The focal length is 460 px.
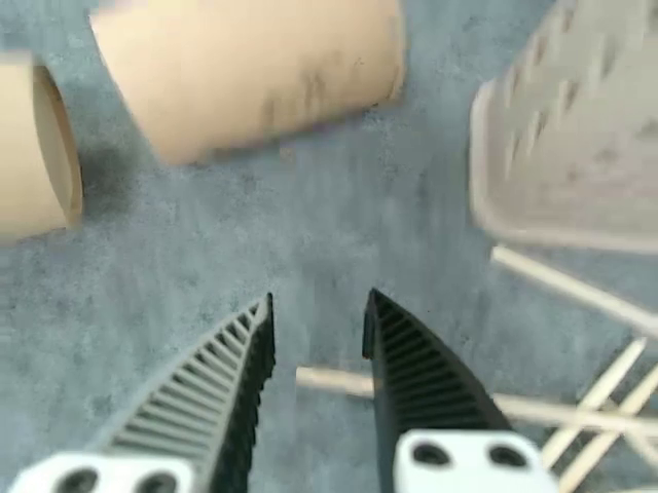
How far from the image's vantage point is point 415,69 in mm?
205

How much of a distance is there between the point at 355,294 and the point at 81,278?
0.342 ft

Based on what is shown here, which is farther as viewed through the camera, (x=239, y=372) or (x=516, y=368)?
(x=516, y=368)

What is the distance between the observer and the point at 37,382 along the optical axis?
0.164 meters

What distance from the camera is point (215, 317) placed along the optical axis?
0.578 ft

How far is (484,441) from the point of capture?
78mm

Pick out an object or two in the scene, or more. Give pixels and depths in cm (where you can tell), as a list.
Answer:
- paper cup [247, 72]: 15.4 cm
- basket [576, 144]

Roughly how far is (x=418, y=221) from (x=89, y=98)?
150 mm

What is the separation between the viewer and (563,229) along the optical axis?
0.608 ft

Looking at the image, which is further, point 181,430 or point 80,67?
point 80,67

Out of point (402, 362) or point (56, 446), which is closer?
point (402, 362)

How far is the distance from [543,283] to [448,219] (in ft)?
0.144

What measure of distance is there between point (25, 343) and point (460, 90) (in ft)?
0.653

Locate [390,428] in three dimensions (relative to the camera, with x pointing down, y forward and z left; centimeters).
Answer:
(3.3, 8.5, -1.1)

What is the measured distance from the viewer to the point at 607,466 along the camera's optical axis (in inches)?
6.50

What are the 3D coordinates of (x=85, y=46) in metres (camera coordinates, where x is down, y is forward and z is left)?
(-0.090, 0.206, 0.108)

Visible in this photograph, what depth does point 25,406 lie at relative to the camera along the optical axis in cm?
16.1

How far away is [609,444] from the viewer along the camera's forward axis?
0.165 meters
